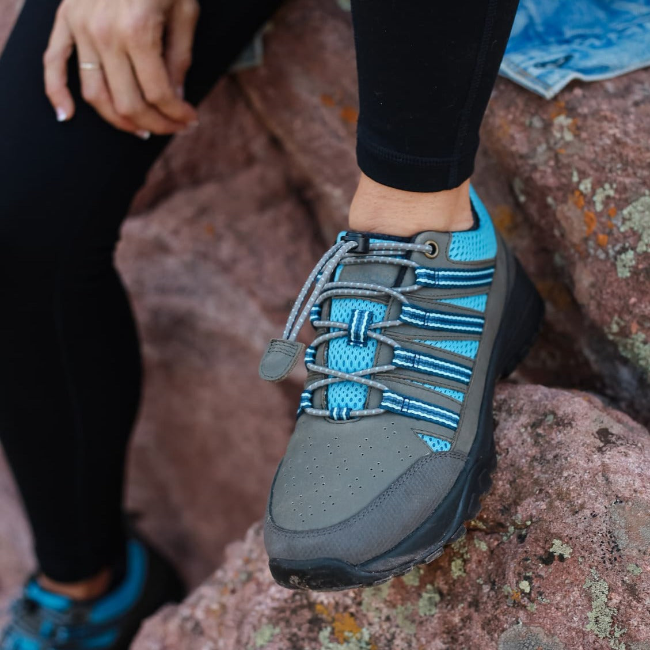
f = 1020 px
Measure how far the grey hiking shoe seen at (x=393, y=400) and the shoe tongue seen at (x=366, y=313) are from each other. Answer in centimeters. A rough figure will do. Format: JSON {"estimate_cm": 5}
